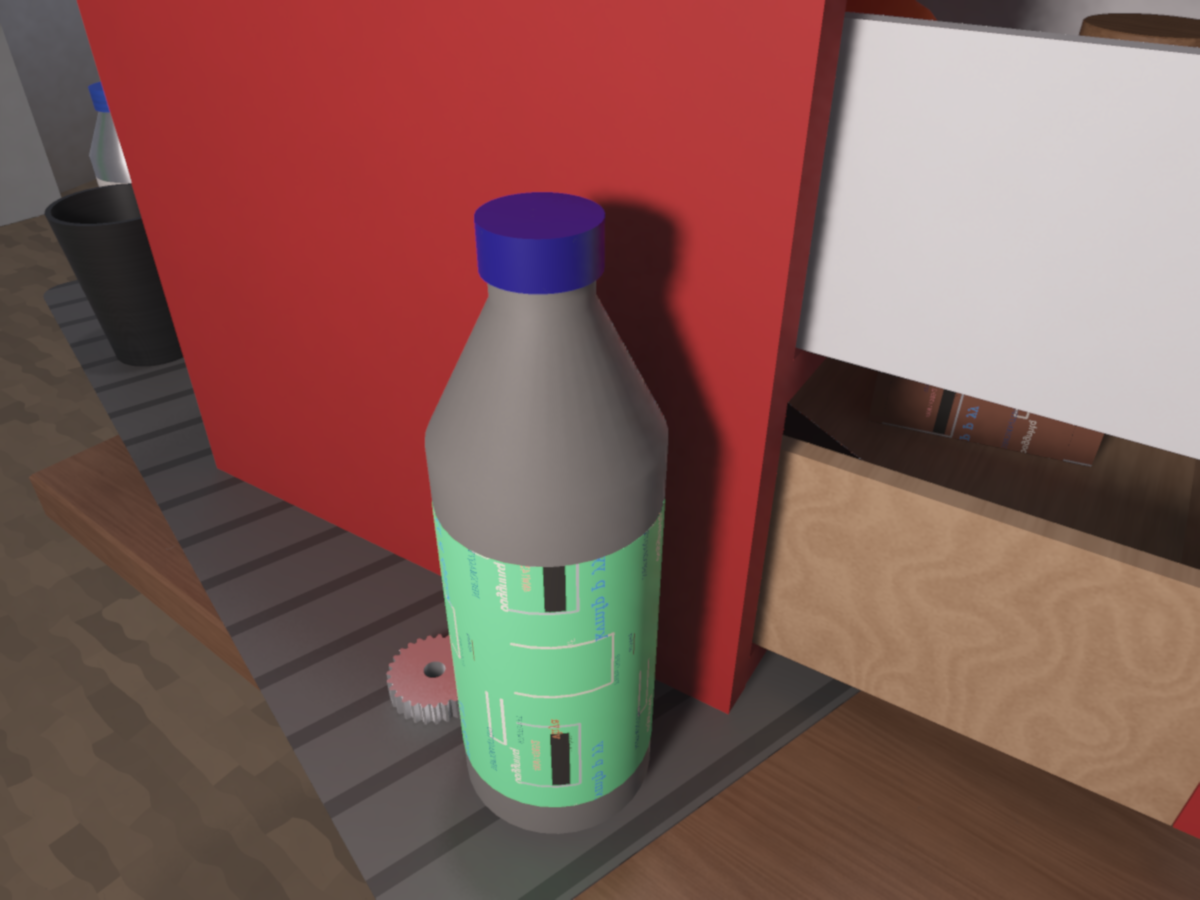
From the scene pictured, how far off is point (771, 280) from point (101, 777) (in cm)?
148.2

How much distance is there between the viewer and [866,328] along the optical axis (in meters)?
0.252

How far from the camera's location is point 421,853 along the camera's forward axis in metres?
0.287

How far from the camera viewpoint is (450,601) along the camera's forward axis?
0.254 m

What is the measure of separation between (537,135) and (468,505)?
0.107 m

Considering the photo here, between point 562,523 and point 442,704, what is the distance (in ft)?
0.454

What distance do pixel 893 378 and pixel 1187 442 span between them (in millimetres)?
224

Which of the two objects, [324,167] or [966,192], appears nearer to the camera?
[966,192]

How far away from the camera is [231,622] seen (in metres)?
0.368

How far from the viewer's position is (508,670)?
9.83 inches

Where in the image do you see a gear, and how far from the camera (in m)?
(424,681), 0.332 m

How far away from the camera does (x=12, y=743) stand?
1.406 m

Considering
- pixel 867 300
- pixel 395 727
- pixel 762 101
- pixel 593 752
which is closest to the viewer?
pixel 762 101

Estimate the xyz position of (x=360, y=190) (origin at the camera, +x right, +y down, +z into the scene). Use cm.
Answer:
(-8.0, -8.7, 30.0)

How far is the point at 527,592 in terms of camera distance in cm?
23.0

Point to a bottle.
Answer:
(549, 525)

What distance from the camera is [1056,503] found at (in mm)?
406

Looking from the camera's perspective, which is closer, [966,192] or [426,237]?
[966,192]

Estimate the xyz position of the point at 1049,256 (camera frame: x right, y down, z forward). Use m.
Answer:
(0.109, -0.047, 0.217)
